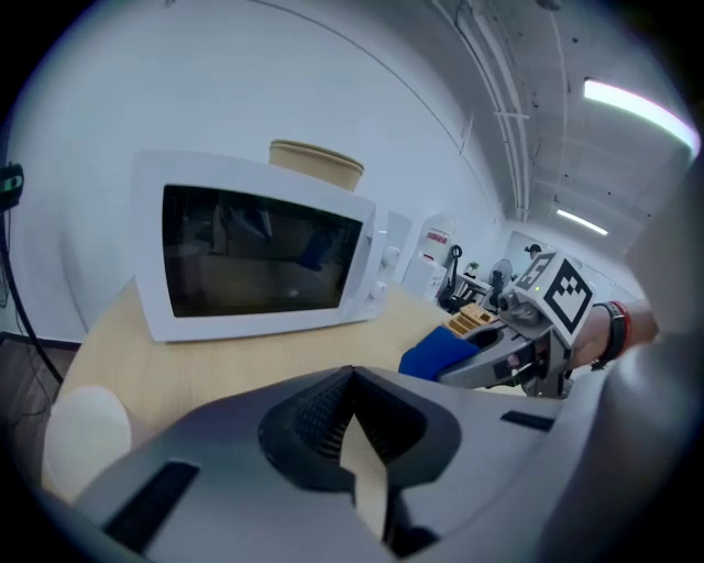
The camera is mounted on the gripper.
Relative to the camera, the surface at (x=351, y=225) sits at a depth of 0.260 m.
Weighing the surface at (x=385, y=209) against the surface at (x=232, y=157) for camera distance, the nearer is the surface at (x=232, y=157).
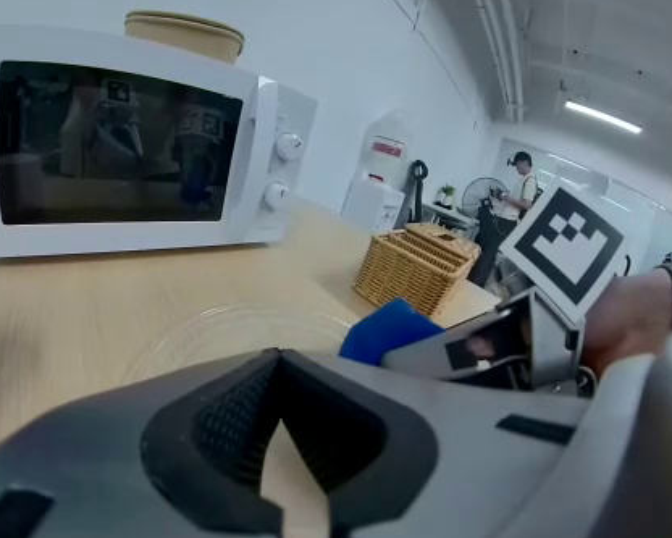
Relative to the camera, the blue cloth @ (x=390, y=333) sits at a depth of 0.207 m.
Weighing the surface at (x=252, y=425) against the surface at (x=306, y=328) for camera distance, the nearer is the surface at (x=252, y=425).
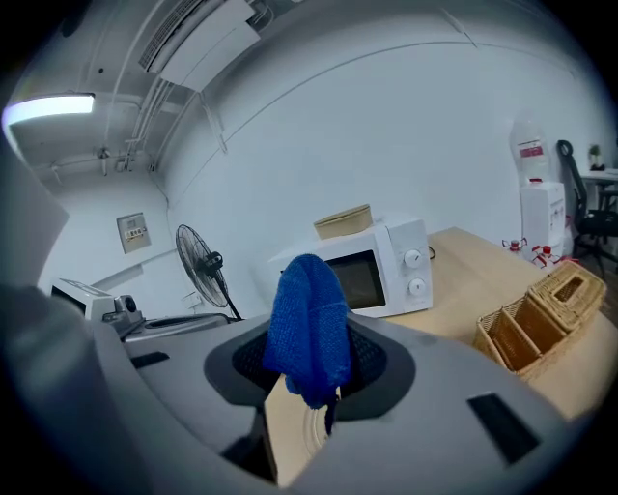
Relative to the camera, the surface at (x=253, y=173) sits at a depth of 1.181 m.
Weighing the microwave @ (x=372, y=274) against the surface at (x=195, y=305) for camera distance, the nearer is the microwave @ (x=372, y=274).
